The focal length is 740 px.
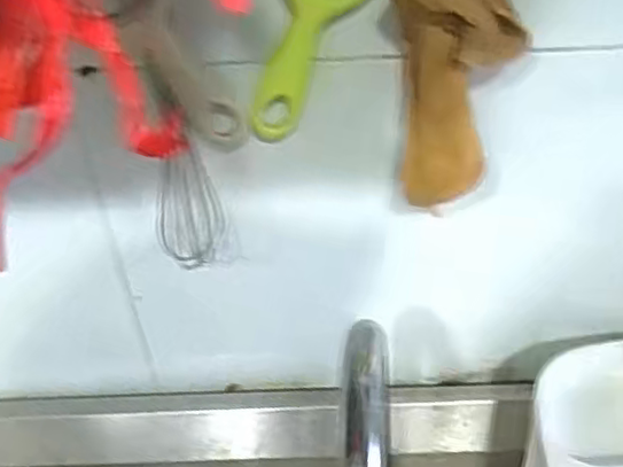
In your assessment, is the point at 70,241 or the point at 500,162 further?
the point at 70,241

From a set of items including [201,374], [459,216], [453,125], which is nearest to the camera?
[453,125]

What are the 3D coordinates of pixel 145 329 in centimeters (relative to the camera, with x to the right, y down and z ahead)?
(-13.3, 7.8, 59.9)

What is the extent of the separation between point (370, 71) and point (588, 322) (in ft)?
0.924

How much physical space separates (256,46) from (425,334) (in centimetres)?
26.9

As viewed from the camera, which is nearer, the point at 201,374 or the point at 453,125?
the point at 453,125

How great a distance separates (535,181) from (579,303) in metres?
0.131

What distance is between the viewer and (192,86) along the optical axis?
0.458m

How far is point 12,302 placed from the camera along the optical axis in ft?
1.977

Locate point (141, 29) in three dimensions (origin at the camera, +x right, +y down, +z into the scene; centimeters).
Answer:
(-9.5, -11.4, 43.8)

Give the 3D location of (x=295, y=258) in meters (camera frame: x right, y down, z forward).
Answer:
(-0.012, 0.020, 0.560)

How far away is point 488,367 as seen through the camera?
61.1cm

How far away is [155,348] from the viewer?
61.2cm

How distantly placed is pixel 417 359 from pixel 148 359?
22.6cm

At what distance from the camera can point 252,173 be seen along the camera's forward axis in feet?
1.677

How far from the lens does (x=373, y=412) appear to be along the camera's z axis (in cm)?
35.9

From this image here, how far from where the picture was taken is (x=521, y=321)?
1.934 ft

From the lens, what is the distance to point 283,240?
54.9 cm

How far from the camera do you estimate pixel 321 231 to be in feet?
1.779

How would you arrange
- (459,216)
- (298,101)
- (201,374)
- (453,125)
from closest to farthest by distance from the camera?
1. (453,125)
2. (298,101)
3. (459,216)
4. (201,374)

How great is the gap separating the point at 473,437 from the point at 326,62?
333 millimetres

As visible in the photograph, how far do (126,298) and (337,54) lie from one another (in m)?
0.257

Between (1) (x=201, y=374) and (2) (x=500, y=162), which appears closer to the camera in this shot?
(2) (x=500, y=162)
